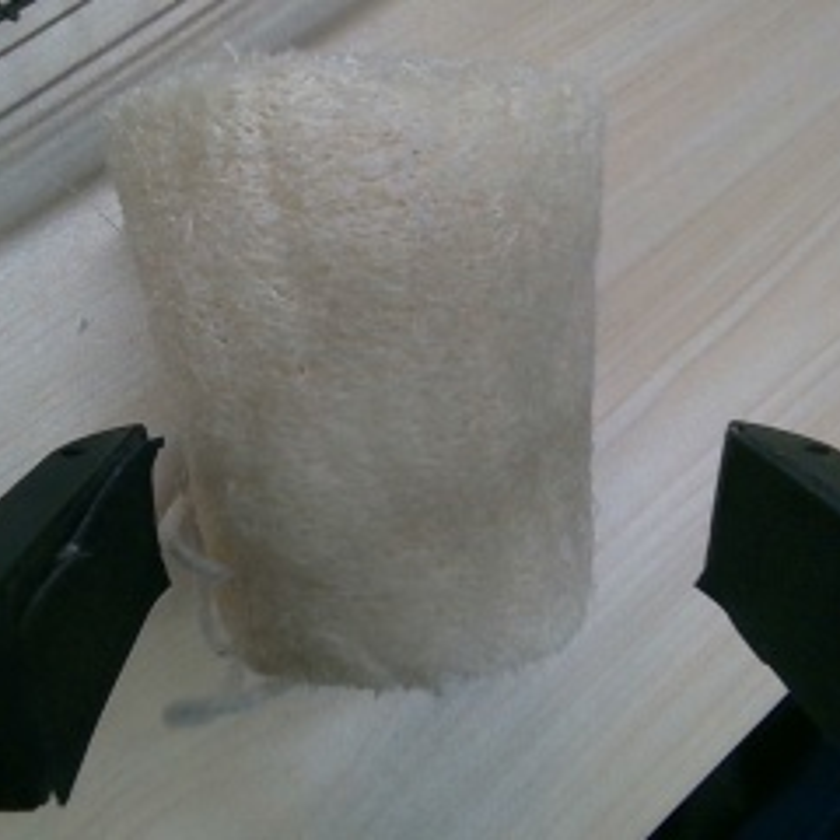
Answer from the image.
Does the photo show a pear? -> no
